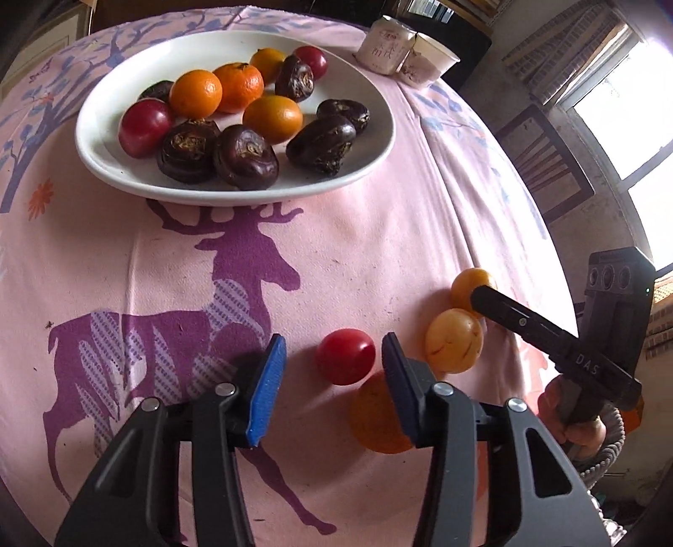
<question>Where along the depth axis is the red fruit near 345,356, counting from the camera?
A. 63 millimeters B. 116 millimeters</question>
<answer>B</answer>
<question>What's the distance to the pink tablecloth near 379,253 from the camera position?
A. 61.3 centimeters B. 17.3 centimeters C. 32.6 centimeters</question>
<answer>B</answer>
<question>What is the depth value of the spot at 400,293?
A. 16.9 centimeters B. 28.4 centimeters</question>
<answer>A</answer>
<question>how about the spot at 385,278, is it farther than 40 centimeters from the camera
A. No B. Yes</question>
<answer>A</answer>
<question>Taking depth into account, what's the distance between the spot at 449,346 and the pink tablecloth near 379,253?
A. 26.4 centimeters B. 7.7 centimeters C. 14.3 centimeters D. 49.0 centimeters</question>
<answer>B</answer>
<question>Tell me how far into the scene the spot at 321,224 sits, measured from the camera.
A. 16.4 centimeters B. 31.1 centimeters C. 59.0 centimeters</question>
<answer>A</answer>
